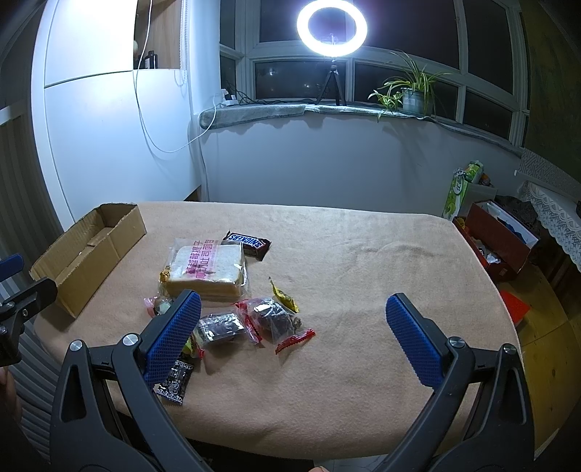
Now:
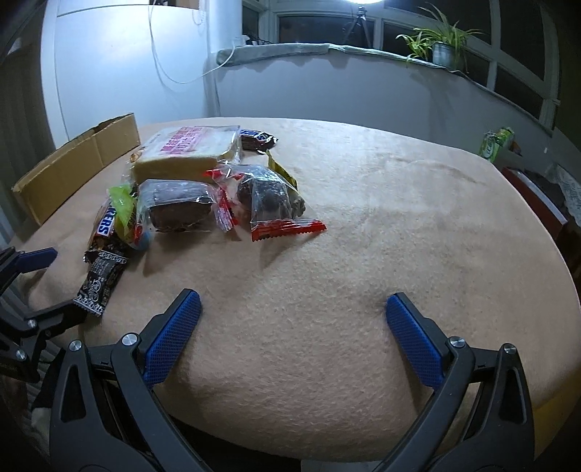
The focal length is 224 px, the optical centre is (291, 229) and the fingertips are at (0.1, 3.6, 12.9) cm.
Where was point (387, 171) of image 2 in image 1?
[358, 267]
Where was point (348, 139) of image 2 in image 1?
[327, 231]
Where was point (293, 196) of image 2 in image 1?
[293, 320]
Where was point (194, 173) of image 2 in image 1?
[217, 292]
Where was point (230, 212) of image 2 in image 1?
[256, 332]
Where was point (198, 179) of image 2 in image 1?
[222, 298]
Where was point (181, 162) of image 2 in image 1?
[205, 284]
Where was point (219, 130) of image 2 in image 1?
[225, 244]
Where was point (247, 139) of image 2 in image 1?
[247, 247]
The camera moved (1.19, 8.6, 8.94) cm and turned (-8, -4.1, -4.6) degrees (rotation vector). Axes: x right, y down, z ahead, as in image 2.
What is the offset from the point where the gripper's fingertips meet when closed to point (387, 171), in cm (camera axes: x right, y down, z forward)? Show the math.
Match in image 1: (358, 267)
Lens distortion: too large to triangulate
Depth by eye ≈ 22.6 cm
Right of the camera ≈ 10.6 cm
Down from the camera ≈ -6.5 cm
From the fingertips = (right, down, depth) - fingertips = (10.6, -6.5, 22.6) - (0.1, 3.6, 12.9) = (10.5, -10.1, 9.7) cm
Would the fingertips close on that exact spot? no
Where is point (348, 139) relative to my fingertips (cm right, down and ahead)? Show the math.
Match in image 1: (327, 231)
Lens distortion: too large to triangulate
Depth by eye ≈ 29.9 cm
Right of the camera ≈ 8.1 cm
Down from the camera ≈ -13.1 cm
From the fingertips = (right, down, depth) - fingertips = (8.1, -13.1, 29.9) - (0.1, 3.6, 12.9) = (8.0, -16.7, 17.0) cm
Would the fingertips close on that exact spot? no
